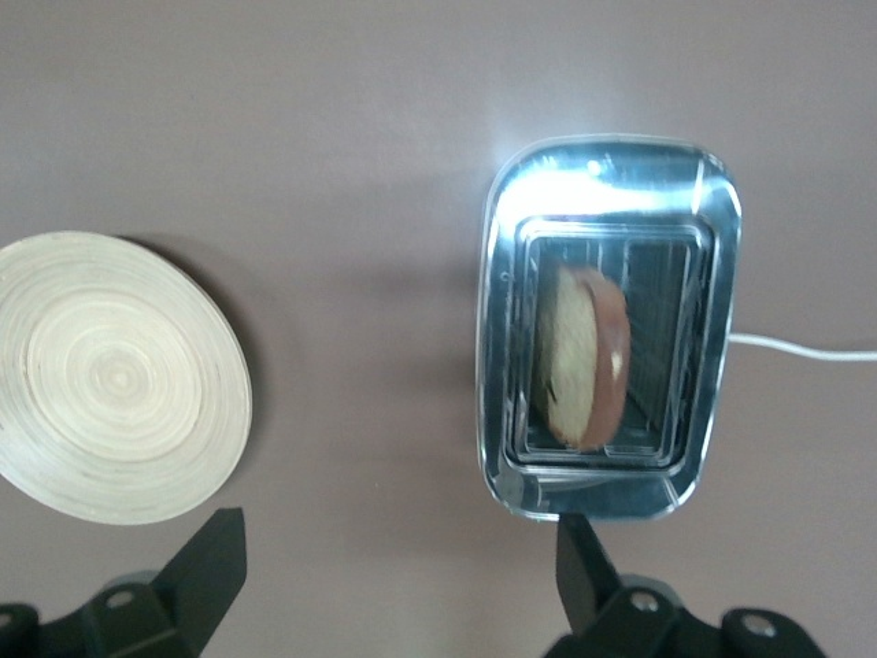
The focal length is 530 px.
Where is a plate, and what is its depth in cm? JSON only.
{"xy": [110, 377], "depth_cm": 54.7}
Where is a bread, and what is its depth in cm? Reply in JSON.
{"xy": [581, 357], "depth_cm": 29.9}
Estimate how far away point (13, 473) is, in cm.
55.5
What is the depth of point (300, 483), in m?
0.572
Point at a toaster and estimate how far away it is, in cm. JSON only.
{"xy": [610, 178], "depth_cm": 30.6}
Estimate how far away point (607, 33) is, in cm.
45.2
